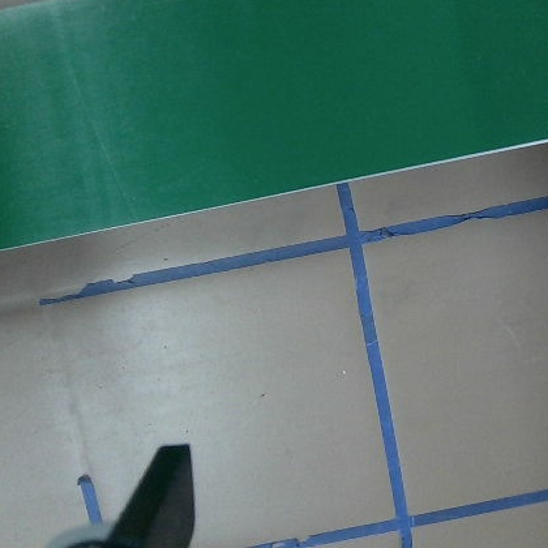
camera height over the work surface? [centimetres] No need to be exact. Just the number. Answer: 47
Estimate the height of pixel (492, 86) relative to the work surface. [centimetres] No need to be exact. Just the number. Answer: 7
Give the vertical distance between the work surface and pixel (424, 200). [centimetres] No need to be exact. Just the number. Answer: 0
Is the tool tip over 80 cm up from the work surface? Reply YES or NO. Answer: NO
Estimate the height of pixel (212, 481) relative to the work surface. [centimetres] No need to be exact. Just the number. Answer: 0
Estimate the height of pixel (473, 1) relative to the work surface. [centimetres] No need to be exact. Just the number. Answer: 7
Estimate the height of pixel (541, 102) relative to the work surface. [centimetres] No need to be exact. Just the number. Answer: 7
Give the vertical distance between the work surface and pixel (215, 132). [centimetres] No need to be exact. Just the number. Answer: 7
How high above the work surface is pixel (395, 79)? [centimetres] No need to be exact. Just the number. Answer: 7
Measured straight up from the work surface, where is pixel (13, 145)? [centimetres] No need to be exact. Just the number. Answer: 7
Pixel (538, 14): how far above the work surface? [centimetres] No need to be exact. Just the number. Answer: 7
